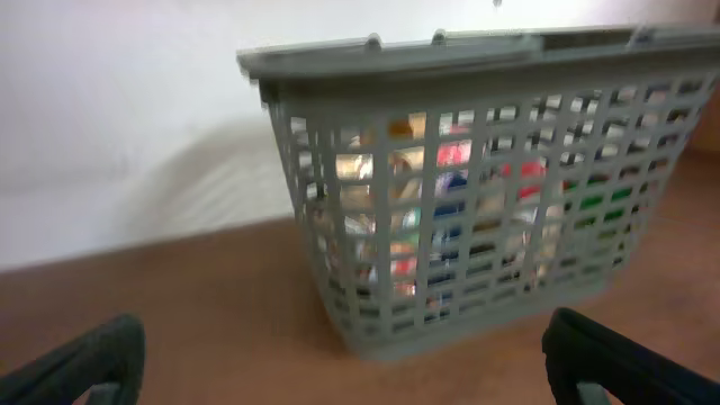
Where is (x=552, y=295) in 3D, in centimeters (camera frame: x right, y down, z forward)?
(20.8, 9.9, 39.2)

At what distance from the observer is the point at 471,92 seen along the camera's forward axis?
0.230m

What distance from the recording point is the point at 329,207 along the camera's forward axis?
0.862ft

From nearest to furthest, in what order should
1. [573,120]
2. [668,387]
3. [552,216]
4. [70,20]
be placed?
[668,387]
[573,120]
[552,216]
[70,20]

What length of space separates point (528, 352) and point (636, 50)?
27.3 centimetres

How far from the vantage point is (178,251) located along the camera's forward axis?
0.564 metres

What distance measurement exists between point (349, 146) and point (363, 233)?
0.069m

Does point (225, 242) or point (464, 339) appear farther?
point (225, 242)

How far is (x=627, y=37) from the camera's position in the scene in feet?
1.346

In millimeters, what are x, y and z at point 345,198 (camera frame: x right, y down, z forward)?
(-10, -3, 255)

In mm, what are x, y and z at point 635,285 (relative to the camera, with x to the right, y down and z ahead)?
(329, 98, 433)

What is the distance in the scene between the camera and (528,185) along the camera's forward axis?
0.942 feet

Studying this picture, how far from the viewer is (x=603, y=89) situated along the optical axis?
0.866 ft

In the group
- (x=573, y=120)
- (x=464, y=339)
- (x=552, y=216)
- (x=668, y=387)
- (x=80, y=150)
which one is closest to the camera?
(x=668, y=387)

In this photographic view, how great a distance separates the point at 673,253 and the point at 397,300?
1.402ft

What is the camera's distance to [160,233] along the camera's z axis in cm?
60.3

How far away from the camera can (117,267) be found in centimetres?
53.5

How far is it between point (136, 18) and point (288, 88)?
41.3cm

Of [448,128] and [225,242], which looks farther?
[225,242]

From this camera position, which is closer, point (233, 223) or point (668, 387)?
point (668, 387)

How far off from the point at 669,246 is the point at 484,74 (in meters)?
0.470

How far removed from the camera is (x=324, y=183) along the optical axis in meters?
0.253

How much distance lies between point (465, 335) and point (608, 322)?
155 mm
